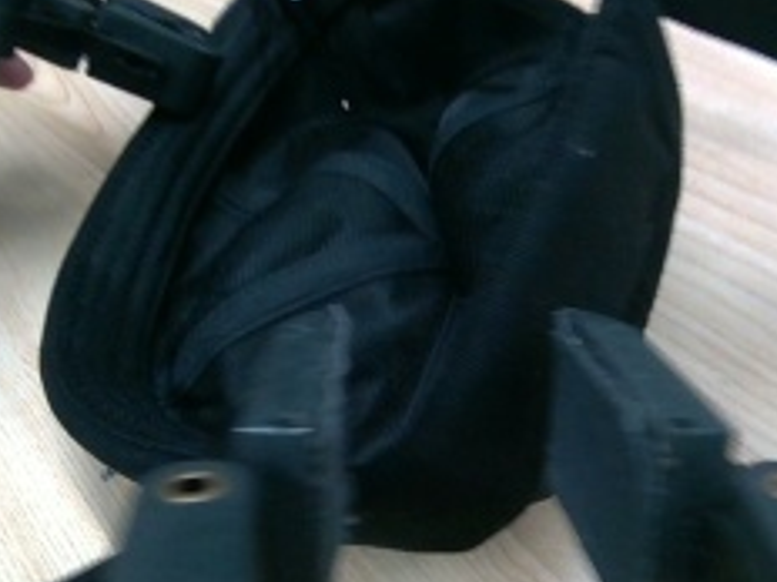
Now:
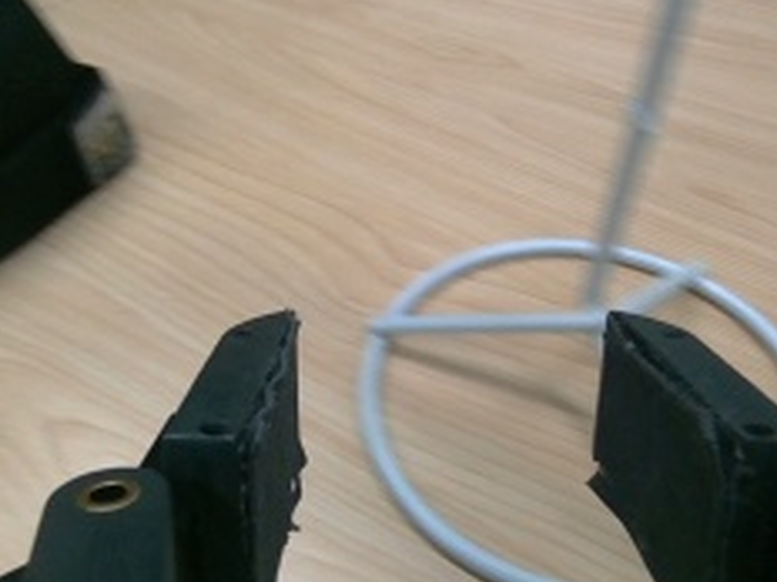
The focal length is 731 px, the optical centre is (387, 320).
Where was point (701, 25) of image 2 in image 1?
out of view
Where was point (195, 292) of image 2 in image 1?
[754, 373]
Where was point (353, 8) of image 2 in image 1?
out of view
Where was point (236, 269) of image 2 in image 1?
out of view
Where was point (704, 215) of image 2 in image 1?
out of view
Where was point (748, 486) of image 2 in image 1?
on the gripper
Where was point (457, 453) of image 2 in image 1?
out of view
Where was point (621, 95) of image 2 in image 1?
out of view
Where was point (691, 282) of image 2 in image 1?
out of view
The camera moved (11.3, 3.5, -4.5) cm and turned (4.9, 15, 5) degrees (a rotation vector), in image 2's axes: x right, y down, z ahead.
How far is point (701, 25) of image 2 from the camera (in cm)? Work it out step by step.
Match in image 1: out of view, so can't triangulate
Depth ~ 40.1 cm
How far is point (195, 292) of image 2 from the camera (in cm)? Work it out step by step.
Match in image 1: (754, 373)
Lens distortion: small
Corrected for the turn = (754, 373) rotated by (-4.9, -15, -5) degrees = (545, 407)
Disparity in x = 545 - 195 = 350 px
Pixels from centre = 545 - 387 = 158 px
Depth = (focal length * move right - pixels from centre * move ahead) / disparity = (731 * 11.3 - 158 * (-4.5)) / 350 = (8260.3 - (-711)) / 350 = 8971.3 / 350 = 25.6 cm
